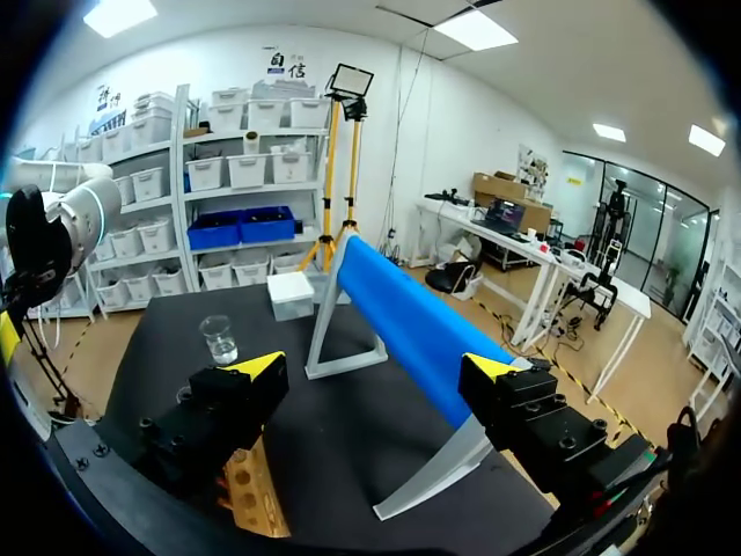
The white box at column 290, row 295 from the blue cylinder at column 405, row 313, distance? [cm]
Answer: The blue cylinder at column 405, row 313 lies at a distance from the white box at column 290, row 295 of about 41.2cm.
